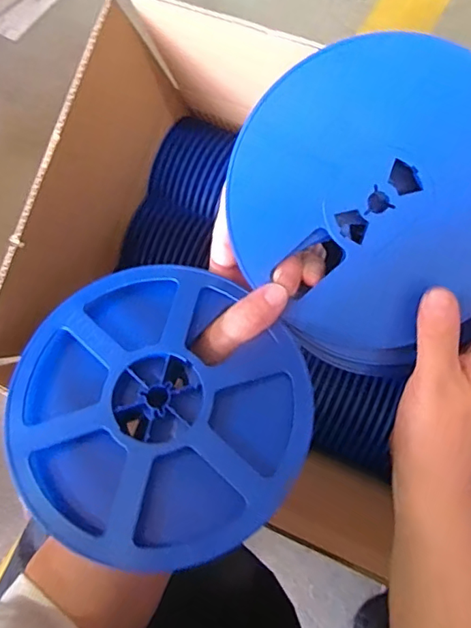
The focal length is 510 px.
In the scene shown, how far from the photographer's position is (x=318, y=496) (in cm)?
51.0

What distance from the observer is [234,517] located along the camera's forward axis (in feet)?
0.867

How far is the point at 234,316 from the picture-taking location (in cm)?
31.1

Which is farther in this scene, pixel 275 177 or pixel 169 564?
pixel 275 177

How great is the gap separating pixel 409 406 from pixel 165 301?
15.8cm

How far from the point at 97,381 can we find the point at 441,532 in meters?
0.216

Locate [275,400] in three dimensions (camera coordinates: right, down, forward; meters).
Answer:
(0.023, 0.049, 0.292)

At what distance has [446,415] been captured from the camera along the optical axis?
0.933 ft

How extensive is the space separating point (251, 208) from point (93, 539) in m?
0.201

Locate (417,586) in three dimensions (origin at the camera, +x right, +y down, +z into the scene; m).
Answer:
(0.107, 0.160, 0.303)

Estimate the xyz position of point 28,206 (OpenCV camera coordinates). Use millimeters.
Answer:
(-221, -115, 541)

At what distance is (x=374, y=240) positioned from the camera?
30.1 centimetres

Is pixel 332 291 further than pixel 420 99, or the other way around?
pixel 332 291

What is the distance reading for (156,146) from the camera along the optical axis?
74.3 cm

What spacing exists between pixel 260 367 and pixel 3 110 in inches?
44.90

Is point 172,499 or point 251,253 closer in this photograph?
point 172,499

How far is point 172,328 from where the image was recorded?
0.309 meters

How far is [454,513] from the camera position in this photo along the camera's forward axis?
0.953ft

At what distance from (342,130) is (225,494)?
209mm

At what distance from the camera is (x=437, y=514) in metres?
0.294

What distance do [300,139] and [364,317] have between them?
11.2 centimetres
